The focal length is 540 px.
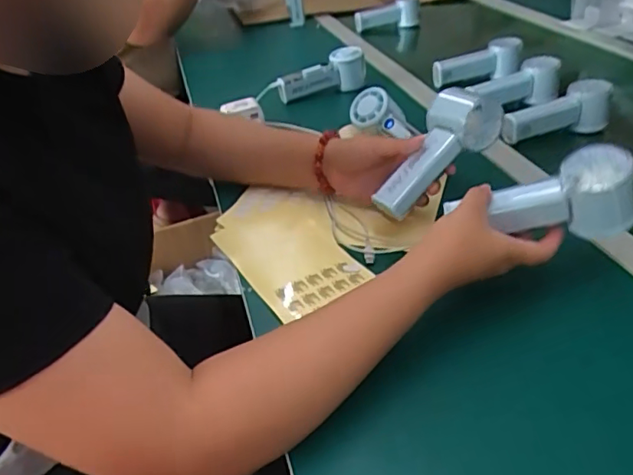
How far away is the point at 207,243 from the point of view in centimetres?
129.0

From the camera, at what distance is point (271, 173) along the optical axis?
695 millimetres

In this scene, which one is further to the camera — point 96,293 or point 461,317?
point 461,317

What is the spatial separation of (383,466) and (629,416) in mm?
189

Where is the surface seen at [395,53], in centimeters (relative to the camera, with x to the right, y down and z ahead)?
(18.7, -43.8, 131.7)

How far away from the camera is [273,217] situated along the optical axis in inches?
25.15

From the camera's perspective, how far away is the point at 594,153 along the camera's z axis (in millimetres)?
454

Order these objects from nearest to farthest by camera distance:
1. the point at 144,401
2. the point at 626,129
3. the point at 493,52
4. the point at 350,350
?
the point at 144,401 < the point at 350,350 < the point at 493,52 < the point at 626,129

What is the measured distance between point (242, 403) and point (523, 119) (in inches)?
22.66

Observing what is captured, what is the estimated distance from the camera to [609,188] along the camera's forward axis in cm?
42.8

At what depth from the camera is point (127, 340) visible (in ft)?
1.102

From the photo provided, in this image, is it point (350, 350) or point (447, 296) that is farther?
point (447, 296)

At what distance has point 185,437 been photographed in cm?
34.3

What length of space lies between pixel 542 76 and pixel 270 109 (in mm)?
429

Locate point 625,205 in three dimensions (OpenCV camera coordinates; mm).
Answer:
(250, -25, 439)

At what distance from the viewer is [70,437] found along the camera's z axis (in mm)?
331

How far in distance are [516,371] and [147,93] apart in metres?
0.516

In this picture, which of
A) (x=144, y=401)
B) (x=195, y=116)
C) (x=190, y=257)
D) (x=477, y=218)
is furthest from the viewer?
(x=190, y=257)

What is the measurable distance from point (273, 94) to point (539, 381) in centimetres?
65.2

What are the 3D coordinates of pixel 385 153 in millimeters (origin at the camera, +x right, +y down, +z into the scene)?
(74, -90, 591)

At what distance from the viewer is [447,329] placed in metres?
0.433

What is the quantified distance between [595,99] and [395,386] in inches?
21.70

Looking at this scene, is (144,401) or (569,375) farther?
(569,375)
